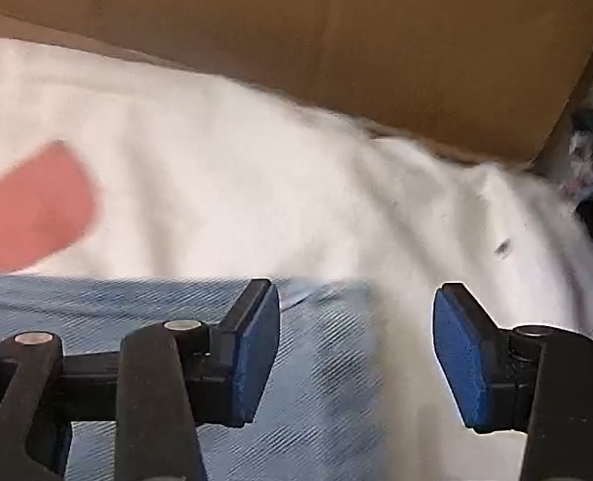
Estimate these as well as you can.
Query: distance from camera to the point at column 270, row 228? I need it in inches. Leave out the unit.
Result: 10
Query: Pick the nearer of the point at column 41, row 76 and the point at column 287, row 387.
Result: point at column 287, row 387
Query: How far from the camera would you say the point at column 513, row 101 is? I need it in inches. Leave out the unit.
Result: 11
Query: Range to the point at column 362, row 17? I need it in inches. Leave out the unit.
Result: 11
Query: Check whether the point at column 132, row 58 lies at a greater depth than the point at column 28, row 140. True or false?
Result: True
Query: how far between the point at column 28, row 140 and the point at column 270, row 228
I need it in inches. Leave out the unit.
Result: 4
